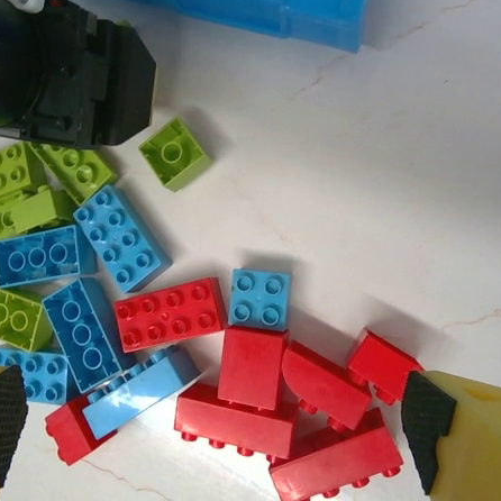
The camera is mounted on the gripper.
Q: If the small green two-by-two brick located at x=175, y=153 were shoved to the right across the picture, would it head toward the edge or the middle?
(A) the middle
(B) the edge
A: A
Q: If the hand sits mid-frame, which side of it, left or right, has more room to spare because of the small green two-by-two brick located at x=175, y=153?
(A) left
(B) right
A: B
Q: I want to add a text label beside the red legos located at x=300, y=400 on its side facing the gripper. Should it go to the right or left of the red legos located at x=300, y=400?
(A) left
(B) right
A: A
